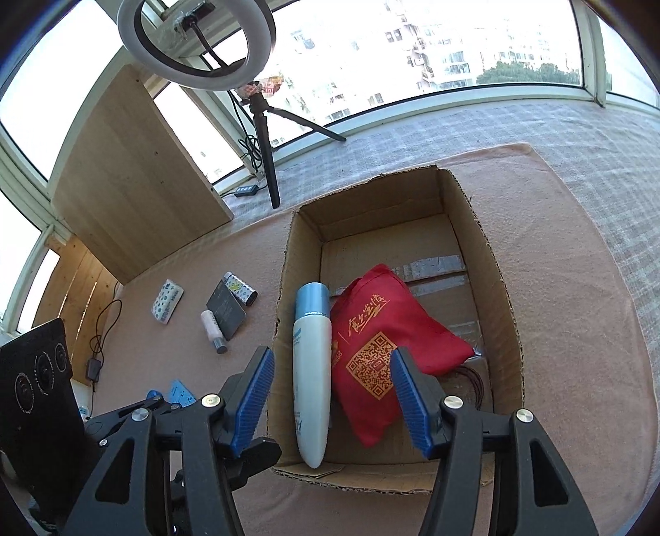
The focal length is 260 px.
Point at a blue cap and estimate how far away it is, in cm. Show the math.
Location: (313, 300)
Opposite edges: (295, 301), (329, 299)
Span in pixels = √((329 − 295)² + (301 − 299)²) = 34 px
Actual span ≈ 2.9 cm
Depth = focal length × actual span ÷ span in pixels = 260 × 2.9 ÷ 34 = 22.2 cm
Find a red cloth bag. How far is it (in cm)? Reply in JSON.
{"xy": [384, 351], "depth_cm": 16.7}
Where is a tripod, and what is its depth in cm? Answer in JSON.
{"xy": [268, 157], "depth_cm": 36.7}
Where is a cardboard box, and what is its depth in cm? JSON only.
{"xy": [501, 289], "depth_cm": 13.9}
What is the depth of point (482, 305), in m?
0.182
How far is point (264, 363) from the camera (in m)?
0.108
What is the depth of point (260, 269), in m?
0.346
